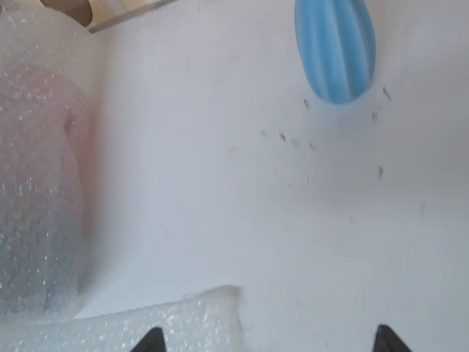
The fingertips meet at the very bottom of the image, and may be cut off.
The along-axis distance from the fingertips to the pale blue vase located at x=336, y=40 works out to 17.2 centimeters.
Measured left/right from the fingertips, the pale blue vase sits 5.1 centimeters to the right.
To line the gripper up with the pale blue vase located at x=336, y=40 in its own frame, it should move 5.1 centimeters to the right and 7.3 centimeters up.
